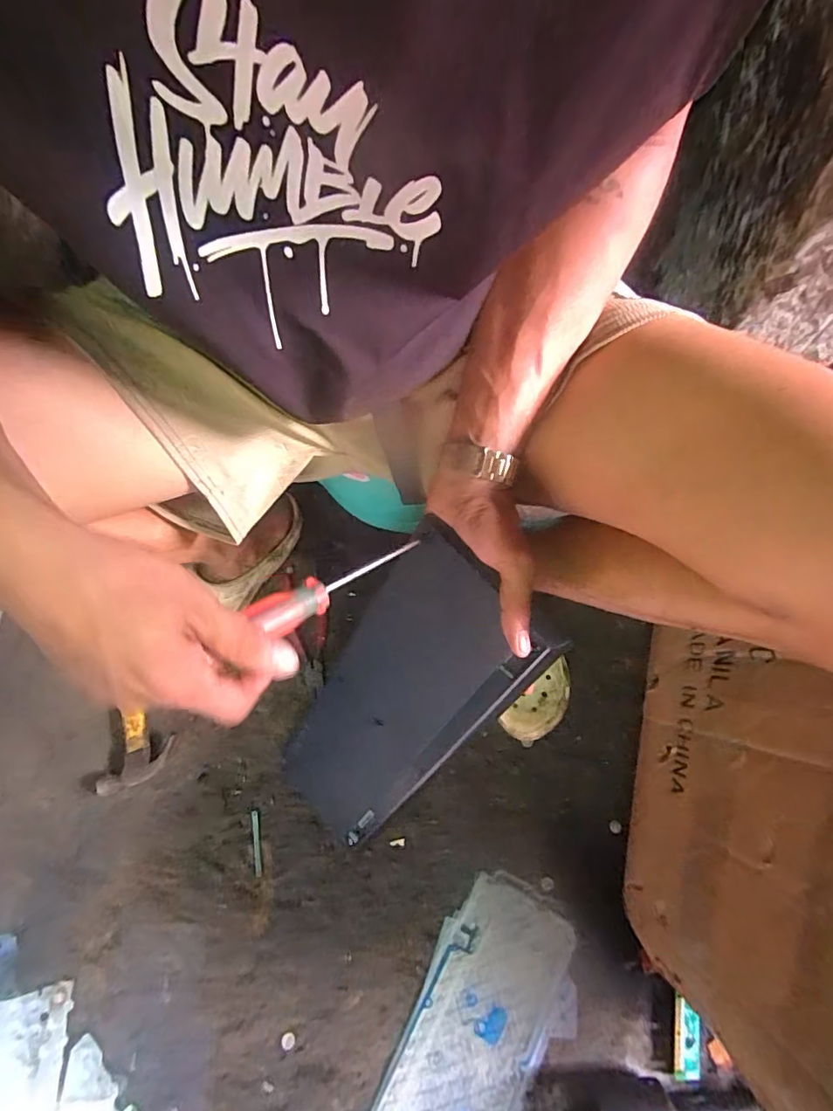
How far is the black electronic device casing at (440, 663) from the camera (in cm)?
48.2
